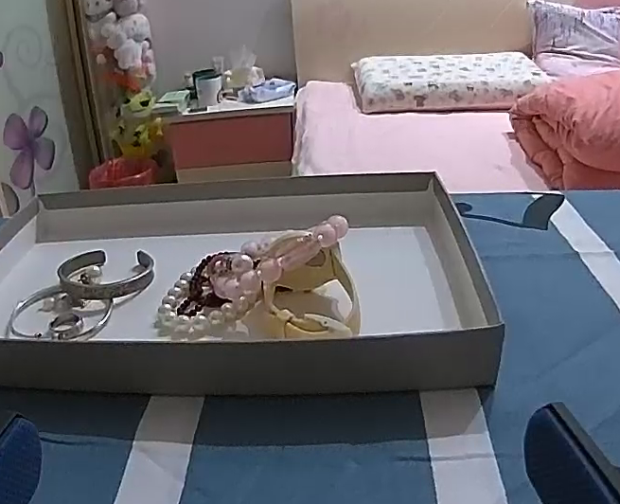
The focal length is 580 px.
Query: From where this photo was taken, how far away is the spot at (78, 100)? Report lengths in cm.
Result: Looks like 219.7 cm.
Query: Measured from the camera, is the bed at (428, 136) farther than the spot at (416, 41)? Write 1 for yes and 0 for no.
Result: 0
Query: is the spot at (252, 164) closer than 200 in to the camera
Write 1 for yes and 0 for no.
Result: 1
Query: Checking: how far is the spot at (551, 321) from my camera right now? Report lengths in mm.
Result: About 310 mm.
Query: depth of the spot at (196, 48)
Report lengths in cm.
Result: It's 221.0 cm away.
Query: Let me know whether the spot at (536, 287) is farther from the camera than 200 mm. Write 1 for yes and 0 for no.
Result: 1
